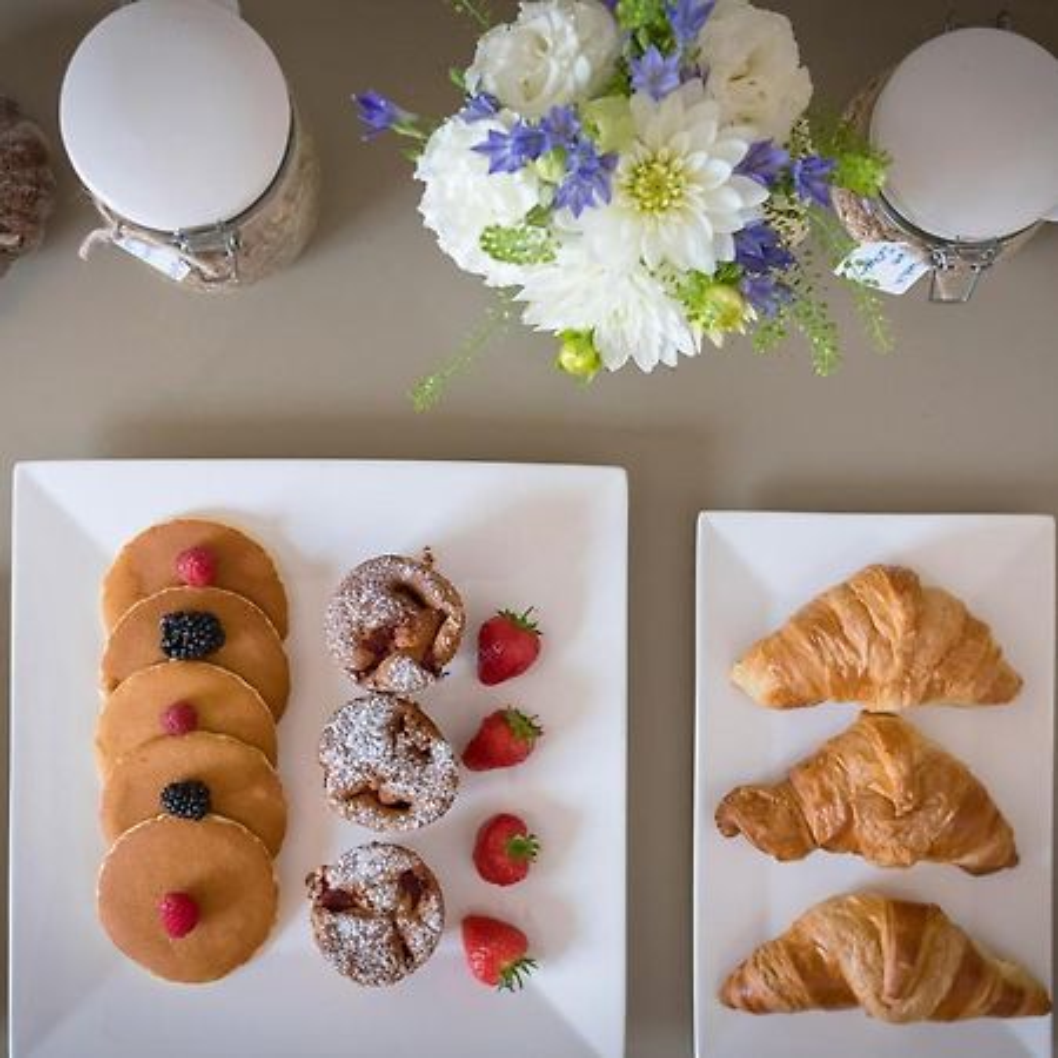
The z-distance from the camera to the paper tag at (885, 266) is 87.3 cm.
The real-world distance between the powdered sugar muffin at (377, 913) and the round pancake at (233, 654) is approximately 13.1 cm.
The depth at the round pancake at (233, 654) is 92.2 cm.
The camera sees the greenery sprig at (466, 351) at a depth of 95.0 cm.
